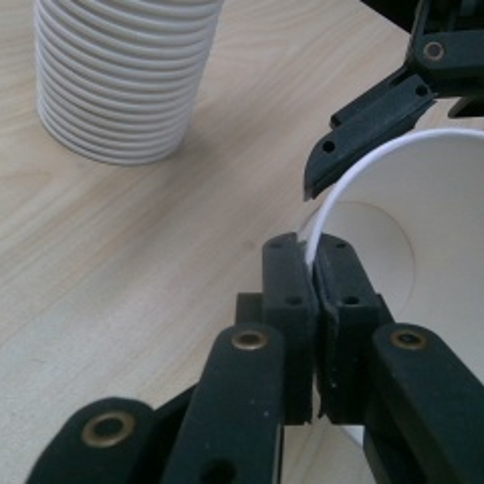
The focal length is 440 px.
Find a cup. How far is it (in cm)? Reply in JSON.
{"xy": [124, 49], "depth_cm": 16.6}
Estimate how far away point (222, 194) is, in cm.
22.4
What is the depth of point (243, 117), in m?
0.27
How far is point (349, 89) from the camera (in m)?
0.35
